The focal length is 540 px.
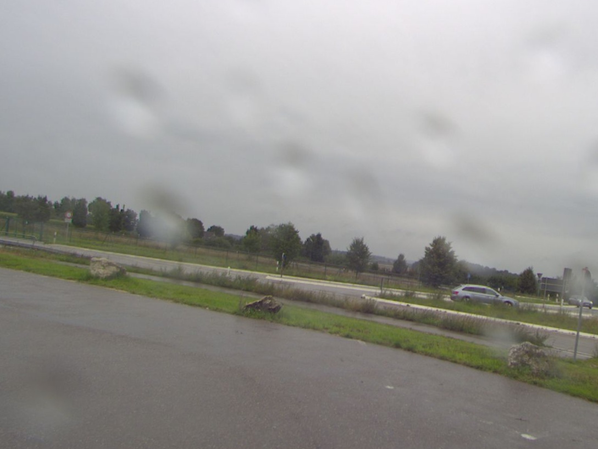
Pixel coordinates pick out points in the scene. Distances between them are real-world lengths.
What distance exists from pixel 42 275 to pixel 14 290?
158 inches

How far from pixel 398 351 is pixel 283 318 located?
313 cm

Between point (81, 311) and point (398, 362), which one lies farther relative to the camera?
point (81, 311)

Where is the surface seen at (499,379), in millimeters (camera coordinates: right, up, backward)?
(2918, -2158, -7439)

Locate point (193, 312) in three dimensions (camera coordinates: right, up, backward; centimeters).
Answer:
(-207, -171, -1120)

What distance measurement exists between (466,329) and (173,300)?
13.3 m

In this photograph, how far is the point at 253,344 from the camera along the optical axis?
8.32 m

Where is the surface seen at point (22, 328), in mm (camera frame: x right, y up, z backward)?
(-3644, -1358, -7839)

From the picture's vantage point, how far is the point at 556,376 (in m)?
7.82

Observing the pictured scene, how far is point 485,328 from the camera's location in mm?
21641

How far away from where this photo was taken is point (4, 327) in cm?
778

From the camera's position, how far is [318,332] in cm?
1023

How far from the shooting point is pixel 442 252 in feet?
183

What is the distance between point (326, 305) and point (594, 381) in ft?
62.9

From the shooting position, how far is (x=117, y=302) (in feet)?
37.9

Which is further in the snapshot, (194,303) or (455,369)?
(194,303)

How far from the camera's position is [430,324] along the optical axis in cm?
2295

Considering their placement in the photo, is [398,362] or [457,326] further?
[457,326]

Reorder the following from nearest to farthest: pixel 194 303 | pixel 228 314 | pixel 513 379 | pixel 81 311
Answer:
1. pixel 513 379
2. pixel 81 311
3. pixel 228 314
4. pixel 194 303

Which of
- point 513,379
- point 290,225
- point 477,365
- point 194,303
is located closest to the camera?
point 513,379

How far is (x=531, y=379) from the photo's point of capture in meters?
7.43

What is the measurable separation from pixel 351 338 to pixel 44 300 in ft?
18.6

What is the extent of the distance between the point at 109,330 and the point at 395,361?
417 cm
